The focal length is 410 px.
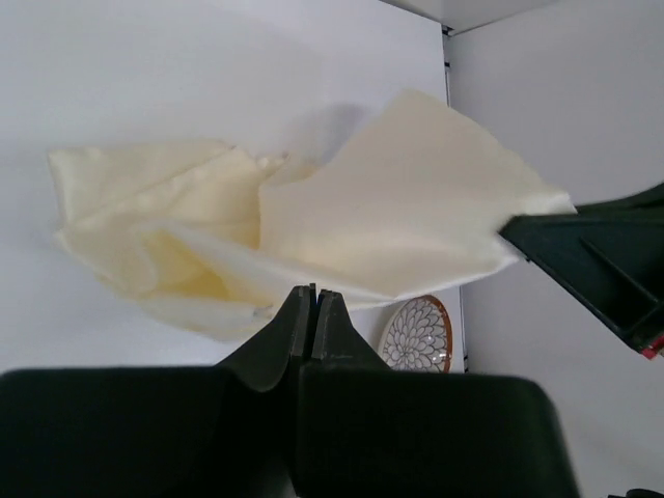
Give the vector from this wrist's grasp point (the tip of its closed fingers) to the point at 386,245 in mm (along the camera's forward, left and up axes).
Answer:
(91, -38, 21)

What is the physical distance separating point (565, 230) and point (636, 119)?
1.908ft

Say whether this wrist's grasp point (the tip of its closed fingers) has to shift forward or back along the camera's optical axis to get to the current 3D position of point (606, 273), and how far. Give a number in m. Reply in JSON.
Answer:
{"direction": "forward", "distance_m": 0.053}

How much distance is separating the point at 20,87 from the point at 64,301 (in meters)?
0.169

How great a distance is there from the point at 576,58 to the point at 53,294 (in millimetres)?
789

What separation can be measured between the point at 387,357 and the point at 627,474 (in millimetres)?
511

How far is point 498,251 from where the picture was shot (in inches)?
8.24

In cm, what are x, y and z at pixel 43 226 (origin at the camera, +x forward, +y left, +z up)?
(32.2, 23.1, 2.1)

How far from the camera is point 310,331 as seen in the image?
0.336 feet

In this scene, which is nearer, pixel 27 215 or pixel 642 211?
pixel 642 211

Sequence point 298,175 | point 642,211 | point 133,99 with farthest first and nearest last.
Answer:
point 298,175 > point 133,99 > point 642,211

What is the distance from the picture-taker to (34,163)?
0.316 m

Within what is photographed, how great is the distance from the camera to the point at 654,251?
19.6 cm

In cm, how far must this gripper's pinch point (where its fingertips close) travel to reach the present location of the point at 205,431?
11.3

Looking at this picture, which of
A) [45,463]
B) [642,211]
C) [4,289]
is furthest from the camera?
[4,289]

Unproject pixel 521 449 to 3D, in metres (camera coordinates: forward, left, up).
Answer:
(0.030, -0.014, -0.015)

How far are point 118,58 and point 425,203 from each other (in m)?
0.309

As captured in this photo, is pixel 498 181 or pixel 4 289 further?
pixel 4 289

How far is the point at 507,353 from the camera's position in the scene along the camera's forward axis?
2.764 feet

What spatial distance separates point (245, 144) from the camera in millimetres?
449

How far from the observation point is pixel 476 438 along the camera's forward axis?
31mm

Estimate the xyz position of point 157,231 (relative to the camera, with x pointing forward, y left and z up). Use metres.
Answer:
(0.326, 0.140, 0.017)

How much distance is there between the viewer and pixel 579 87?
2.177ft

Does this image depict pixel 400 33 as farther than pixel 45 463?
Yes

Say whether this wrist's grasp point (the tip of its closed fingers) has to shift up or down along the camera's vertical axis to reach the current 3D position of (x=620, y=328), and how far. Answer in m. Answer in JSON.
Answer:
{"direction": "down", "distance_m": 0.021}

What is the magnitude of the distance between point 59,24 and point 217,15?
15.3 centimetres

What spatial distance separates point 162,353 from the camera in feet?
1.281
